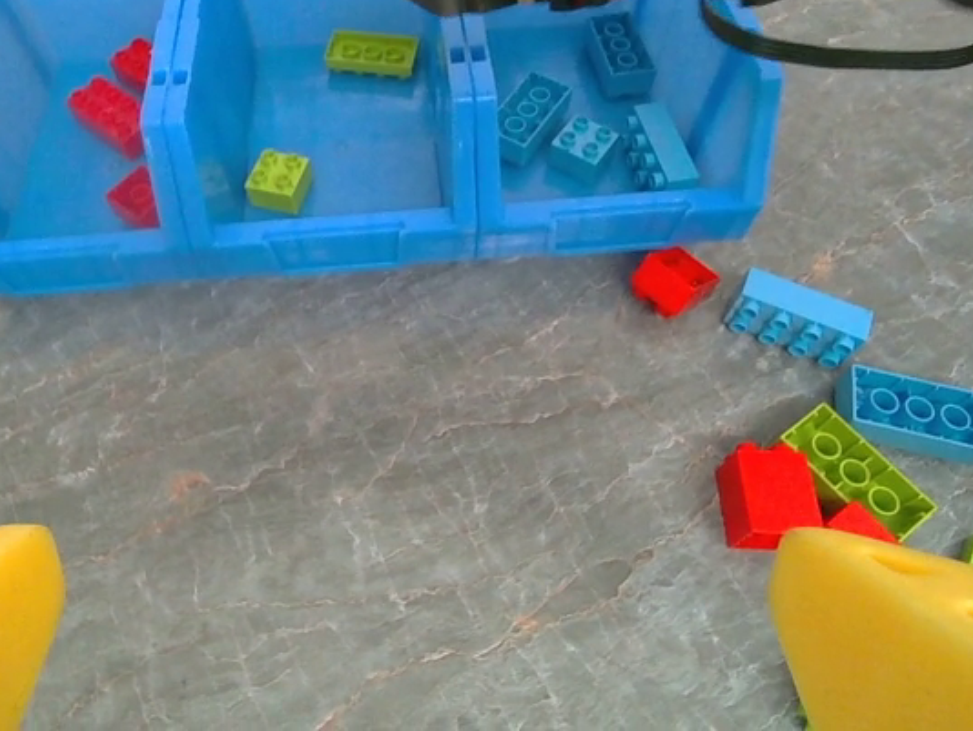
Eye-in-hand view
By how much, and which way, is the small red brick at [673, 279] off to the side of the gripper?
Roughly 14 centimetres right for the small red brick at [673, 279].
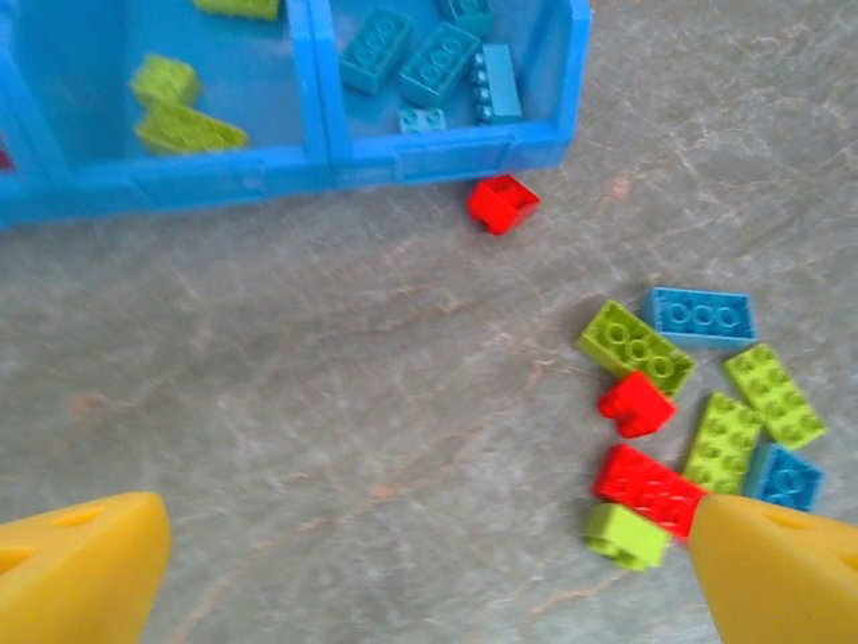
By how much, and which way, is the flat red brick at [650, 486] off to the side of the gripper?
Roughly 12 centimetres right for the flat red brick at [650, 486].
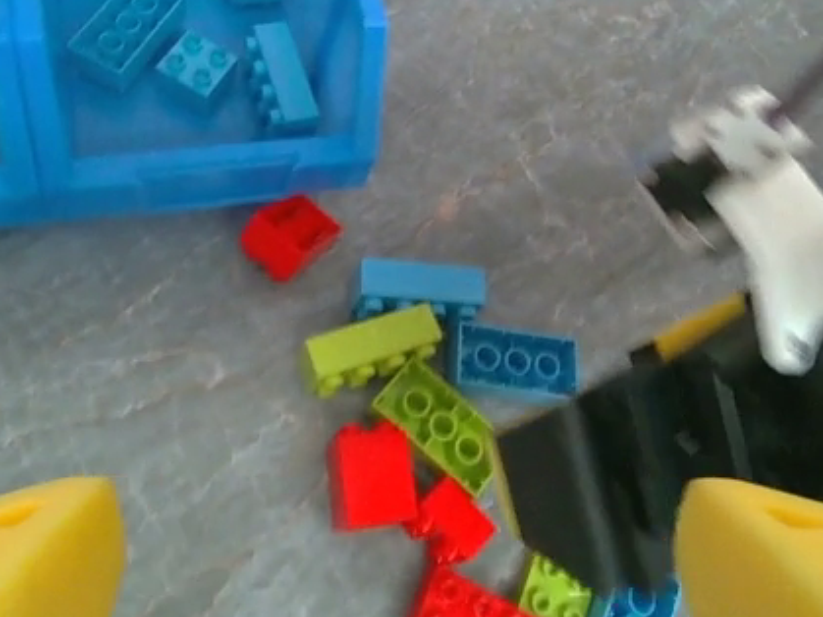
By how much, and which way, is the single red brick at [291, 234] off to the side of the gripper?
Roughly 5 centimetres left for the single red brick at [291, 234].
